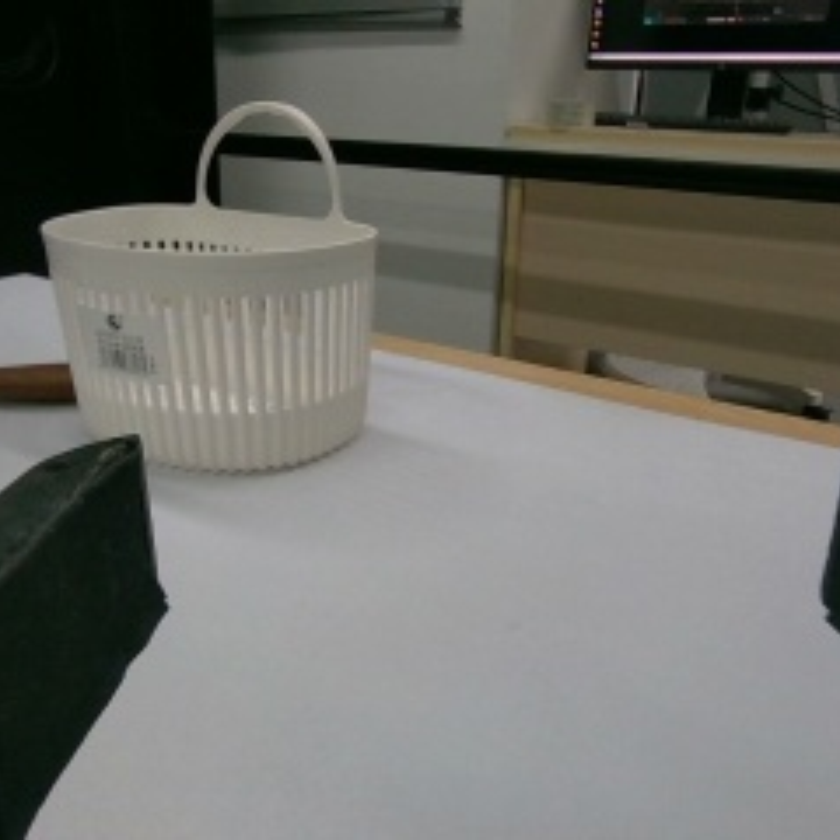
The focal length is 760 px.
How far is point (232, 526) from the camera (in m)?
0.300
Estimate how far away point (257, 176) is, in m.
1.777
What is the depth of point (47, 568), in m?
0.071
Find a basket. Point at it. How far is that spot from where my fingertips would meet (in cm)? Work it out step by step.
Where the fingertips would meet: pixel (481, 464), depth ≈ 11.2 cm
Basket: pixel (215, 299), depth ≈ 30.7 cm
Ahead = object depth − fingertip depth = 30.7 − 11.2 = 19.5 cm
Right of the fingertips ≈ -9.2 cm
Down from the fingertips ≈ -5.5 cm
Straight-line distance = √(ahead² + right² + down²) = √(19.5² + (-9.2)² + (-5.5)²) = 22.3 cm
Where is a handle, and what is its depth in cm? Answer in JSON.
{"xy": [250, 110], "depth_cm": 38.1}
